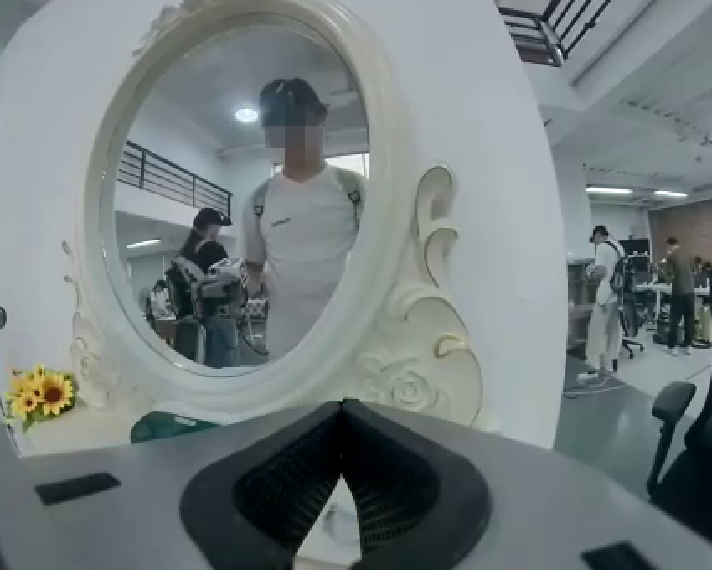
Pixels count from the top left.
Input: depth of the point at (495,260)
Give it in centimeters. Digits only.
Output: 28.2
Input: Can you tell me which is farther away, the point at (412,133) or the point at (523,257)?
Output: point at (523,257)
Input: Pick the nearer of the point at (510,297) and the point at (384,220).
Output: point at (384,220)
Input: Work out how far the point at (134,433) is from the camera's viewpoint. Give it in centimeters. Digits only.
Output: 20.2
